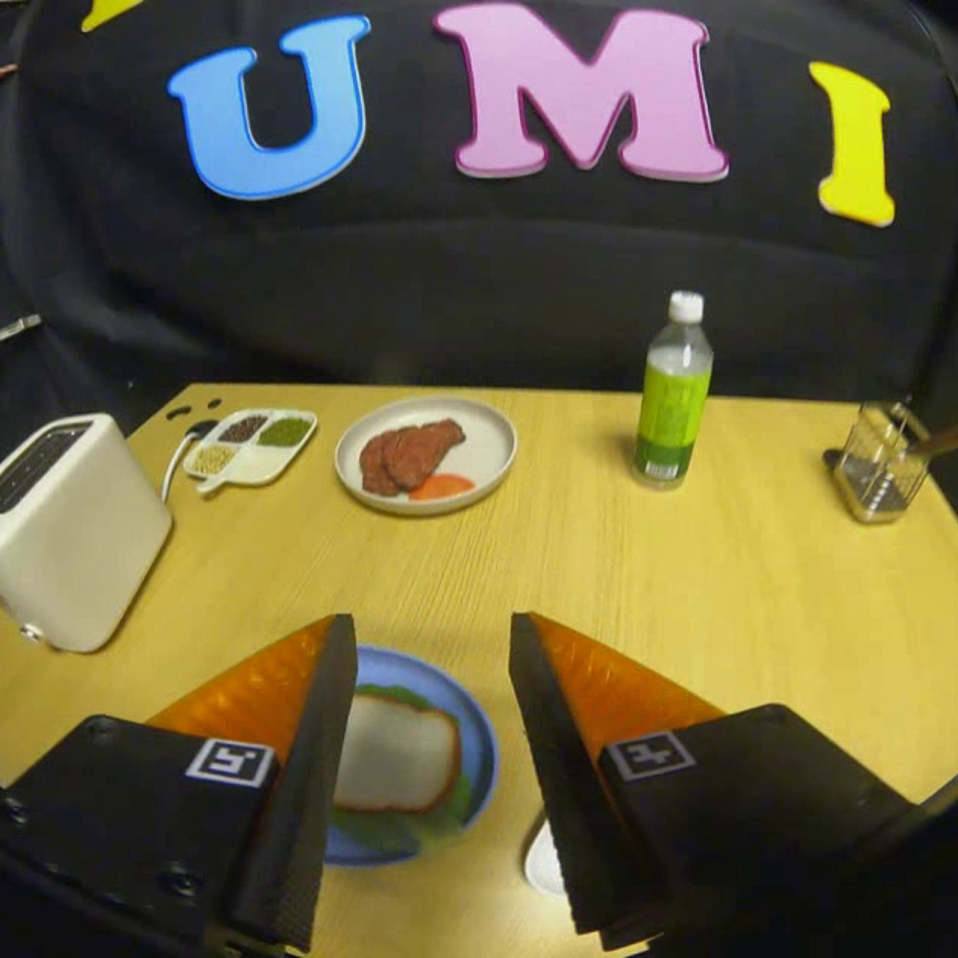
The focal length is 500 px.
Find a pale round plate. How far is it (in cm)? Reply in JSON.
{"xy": [487, 452], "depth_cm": 54.5}
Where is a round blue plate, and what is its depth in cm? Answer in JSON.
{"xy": [472, 716], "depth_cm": 26.1}
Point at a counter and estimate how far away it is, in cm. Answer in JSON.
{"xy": [754, 594], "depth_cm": 31.8}
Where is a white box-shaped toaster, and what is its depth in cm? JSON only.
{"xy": [58, 534], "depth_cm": 30.7}
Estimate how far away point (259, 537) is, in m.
0.466
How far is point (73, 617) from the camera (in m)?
0.304
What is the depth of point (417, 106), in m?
0.492
